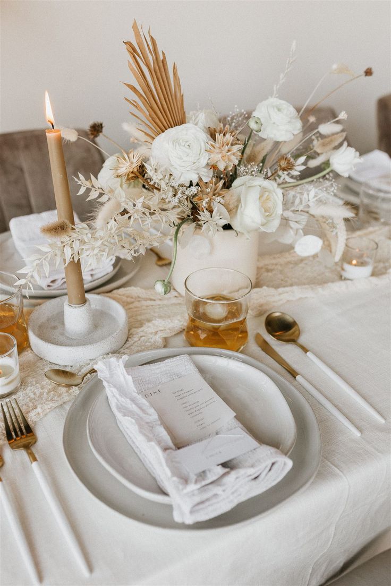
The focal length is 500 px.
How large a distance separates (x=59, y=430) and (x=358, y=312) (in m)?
0.60

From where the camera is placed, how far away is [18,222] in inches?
43.8

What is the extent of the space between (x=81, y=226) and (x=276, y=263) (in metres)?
0.53

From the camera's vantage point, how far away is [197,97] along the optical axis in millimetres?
1884

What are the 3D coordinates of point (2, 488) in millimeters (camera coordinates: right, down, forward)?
(-221, 224, 569)

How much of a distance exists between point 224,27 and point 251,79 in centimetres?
23

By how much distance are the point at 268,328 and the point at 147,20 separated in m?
1.26

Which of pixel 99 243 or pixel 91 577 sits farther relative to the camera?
pixel 99 243

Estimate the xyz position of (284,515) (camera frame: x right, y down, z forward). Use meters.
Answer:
(0.10, 0.25, 0.57)

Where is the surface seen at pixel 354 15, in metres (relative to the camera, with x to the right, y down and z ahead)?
(0.67, -1.18, 2.10)

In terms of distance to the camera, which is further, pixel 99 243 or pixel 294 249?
pixel 294 249

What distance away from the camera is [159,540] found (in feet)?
1.72

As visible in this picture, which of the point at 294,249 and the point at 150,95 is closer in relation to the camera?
the point at 150,95

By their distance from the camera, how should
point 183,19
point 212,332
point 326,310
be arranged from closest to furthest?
point 212,332 → point 326,310 → point 183,19

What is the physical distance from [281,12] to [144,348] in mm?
1644

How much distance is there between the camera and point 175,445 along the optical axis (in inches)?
23.5

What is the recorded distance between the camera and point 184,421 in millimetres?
634

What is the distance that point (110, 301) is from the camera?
90 cm

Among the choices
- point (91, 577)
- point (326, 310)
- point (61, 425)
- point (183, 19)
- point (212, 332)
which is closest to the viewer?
point (91, 577)

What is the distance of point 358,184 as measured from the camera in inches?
55.6

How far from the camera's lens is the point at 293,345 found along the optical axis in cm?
86

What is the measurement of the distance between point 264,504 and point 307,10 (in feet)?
6.58

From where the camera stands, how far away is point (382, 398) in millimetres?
744
